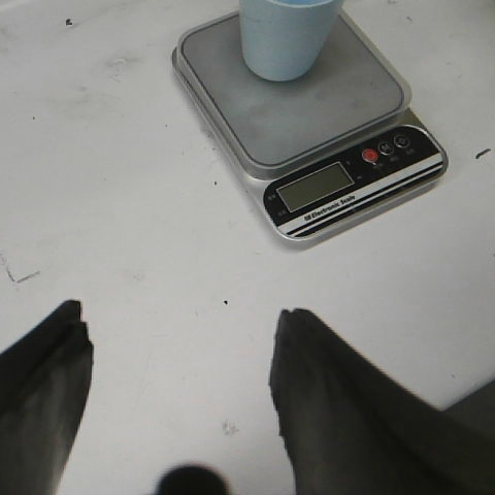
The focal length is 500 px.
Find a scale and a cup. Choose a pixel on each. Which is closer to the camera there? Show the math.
Scale: pixel (328, 149), depth ≈ 37.5 cm
Cup: pixel (285, 33), depth ≈ 33.5 cm
Depths: 33.5 < 37.5
Answer: cup
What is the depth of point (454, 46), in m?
0.45
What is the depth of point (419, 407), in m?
0.08
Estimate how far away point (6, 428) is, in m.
0.07
